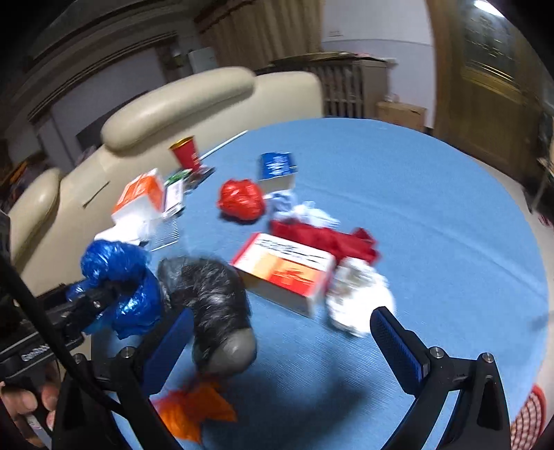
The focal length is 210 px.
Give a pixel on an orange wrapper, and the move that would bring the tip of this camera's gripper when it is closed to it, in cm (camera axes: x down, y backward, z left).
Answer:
(194, 412), offset (10.6, 0.2, 7.3)

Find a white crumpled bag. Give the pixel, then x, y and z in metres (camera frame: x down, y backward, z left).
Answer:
[356, 297], at (0.044, -0.160, -0.062)

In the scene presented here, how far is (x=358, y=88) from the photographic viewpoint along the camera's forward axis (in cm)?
146.0

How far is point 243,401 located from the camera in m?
0.145

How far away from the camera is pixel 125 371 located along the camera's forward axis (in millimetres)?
49

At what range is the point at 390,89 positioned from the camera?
168.8 centimetres

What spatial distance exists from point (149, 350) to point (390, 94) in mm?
2646

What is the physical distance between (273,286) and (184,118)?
0.586 metres

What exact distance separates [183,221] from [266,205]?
6.15 inches

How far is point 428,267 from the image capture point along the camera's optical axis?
195 mm

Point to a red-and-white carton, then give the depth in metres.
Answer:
[284, 273], 0.176 metres

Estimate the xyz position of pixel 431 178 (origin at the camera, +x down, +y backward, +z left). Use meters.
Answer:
(-0.118, -0.302, -0.274)

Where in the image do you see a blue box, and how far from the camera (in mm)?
(277, 166), 326 mm

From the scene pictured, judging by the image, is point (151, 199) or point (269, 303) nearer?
point (269, 303)

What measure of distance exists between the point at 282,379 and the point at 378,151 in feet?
1.455

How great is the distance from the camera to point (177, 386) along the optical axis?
0.519ft

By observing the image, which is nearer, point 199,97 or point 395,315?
point 395,315

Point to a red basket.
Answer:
(529, 422)

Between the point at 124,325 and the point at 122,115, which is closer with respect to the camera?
the point at 124,325

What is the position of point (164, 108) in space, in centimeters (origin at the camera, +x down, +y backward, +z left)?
(-36.6, -42.9, 31.2)

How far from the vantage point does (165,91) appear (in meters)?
0.423

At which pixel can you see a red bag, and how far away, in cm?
[240,199], 28.2 cm

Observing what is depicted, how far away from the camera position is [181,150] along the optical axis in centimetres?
43.8
